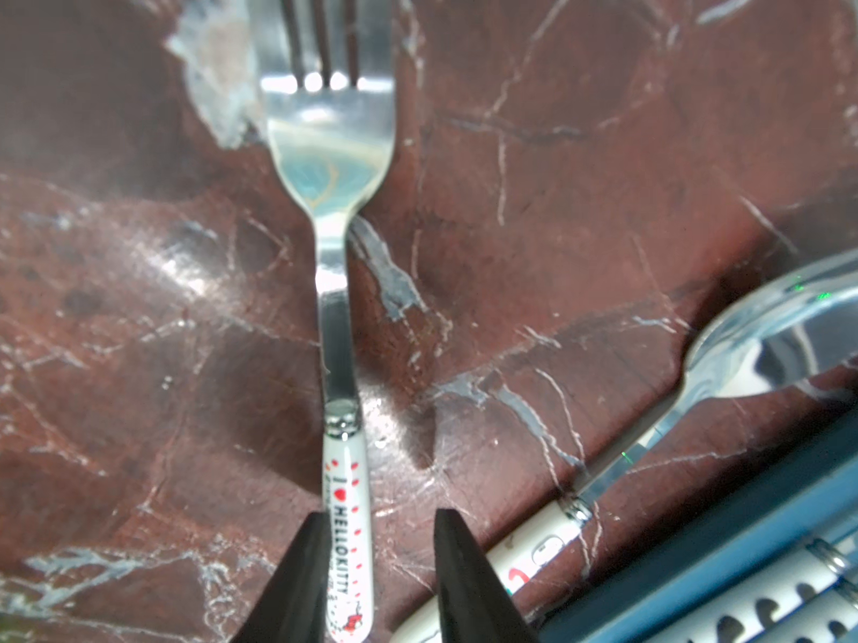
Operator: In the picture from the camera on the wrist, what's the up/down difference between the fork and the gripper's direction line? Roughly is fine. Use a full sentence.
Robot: Looking through the wrist camera, the vertical separation between the gripper's forward line and the fork is 93 mm up.
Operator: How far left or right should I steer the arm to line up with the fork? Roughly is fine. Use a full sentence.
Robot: The lateral offset of the fork from the gripper fingertips is 10 mm to the left.
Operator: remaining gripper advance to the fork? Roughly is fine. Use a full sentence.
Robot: The axial distance from the jaws to the fork is 11 mm.
